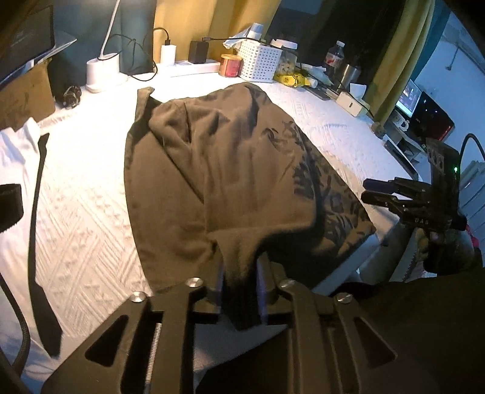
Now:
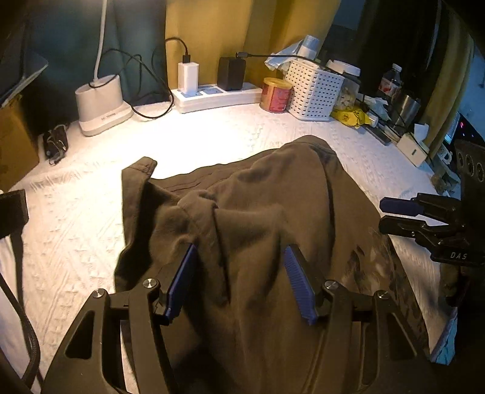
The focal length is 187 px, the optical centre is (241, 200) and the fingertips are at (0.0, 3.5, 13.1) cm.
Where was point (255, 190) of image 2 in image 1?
[207, 103]
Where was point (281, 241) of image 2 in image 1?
[219, 117]
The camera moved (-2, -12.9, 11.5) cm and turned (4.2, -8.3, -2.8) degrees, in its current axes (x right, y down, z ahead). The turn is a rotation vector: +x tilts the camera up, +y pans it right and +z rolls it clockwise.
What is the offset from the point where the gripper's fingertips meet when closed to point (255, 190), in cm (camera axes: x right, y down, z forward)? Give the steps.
In image 1: (207, 103)
Lens distortion: too large to triangulate
Depth by eye ≈ 17.1 cm
Right of the camera = (x − centre x) × depth ÷ focal length = (255 − 241) × 17.1 ÷ 187 = 1.3 cm
Down from the camera = (y − centre y) × depth ÷ focal length = (190 − 200) × 17.1 ÷ 187 = -0.9 cm
Offset = (right, down, depth) − fingertips = (1.3, -0.9, 17.1) − (0.0, 3.5, 13.1) = (1.3, -4.4, 4.0) cm
Between the fingers? no
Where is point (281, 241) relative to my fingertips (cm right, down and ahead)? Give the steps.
In image 1: (219, 117)
Lens distortion: too large to triangulate
Depth by eye ≈ 13.5 cm
Right of the camera = (x − centre x) × depth ÷ focal length = (281 − 241) × 13.5 ÷ 187 = 2.9 cm
Down from the camera = (y − centre y) × depth ÷ focal length = (241 − 200) × 13.5 ÷ 187 = 3.0 cm
Offset = (right, down, depth) − fingertips = (2.9, 3.0, 13.5) − (0.0, 3.5, 13.1) = (2.9, -0.5, 0.4) cm
Between the fingers? maybe
